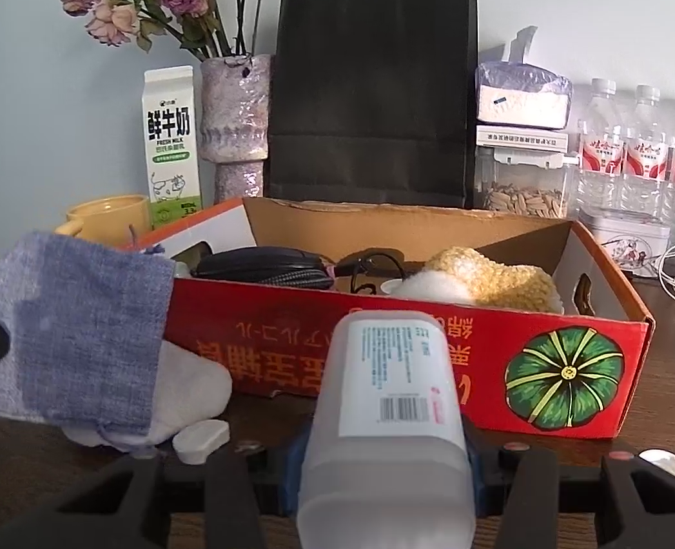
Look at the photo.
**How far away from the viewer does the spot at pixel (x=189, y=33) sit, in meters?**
Approximately 0.592 m.

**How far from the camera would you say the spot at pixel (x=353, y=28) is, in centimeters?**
Approximately 53.7 cm.

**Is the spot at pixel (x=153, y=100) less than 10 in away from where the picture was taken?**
No.

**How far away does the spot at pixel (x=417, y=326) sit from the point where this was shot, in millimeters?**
Approximately 135 mm.

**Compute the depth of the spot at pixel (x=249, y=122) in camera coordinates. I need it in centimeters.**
Approximately 61.3 cm.

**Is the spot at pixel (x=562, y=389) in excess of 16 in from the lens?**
No.

